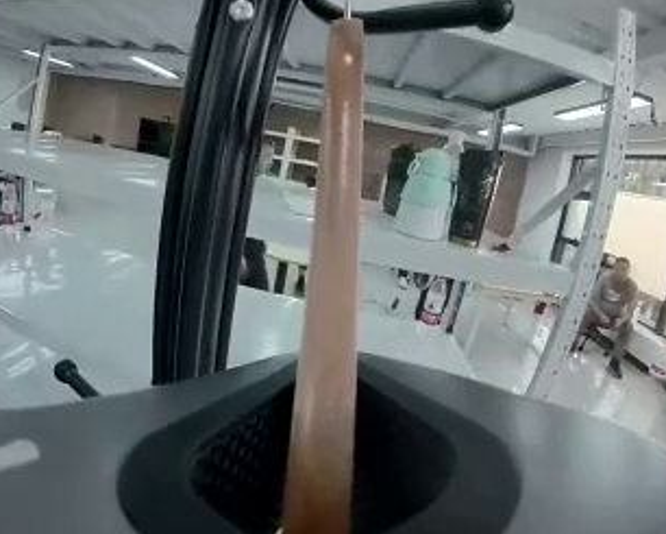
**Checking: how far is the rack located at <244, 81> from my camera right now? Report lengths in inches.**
About 5.7 in.

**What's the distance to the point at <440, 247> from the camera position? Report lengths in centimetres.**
53.9 cm or so.

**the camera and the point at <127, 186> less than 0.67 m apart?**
yes

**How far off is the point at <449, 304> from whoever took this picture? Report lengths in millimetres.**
That's 1098 mm.

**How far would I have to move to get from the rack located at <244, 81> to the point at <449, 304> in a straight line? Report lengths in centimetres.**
Close to 107.4 cm.

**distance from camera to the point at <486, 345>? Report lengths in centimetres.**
Approximately 310.8 cm.

